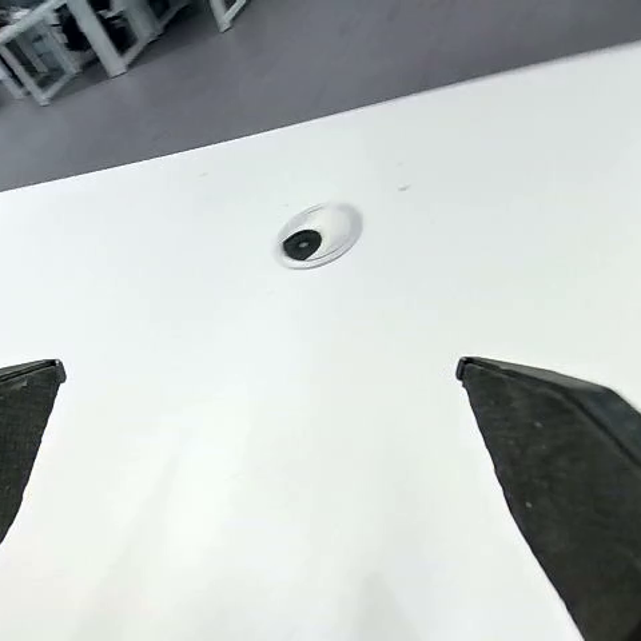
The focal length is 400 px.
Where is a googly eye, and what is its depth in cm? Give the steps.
Position in the image: (318, 238)
Opposite edges: (276, 257), (360, 215)
Size in pixels = √((360 - 276)² + (257 - 215)²) = 94 px
Physical size ≈ 7.1 cm
Depth = focal length · physical size / size in pixels = 400 · 7.1 / 94 = 30.2 cm
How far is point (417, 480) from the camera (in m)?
0.180
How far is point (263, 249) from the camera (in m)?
0.346
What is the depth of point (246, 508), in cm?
21.2
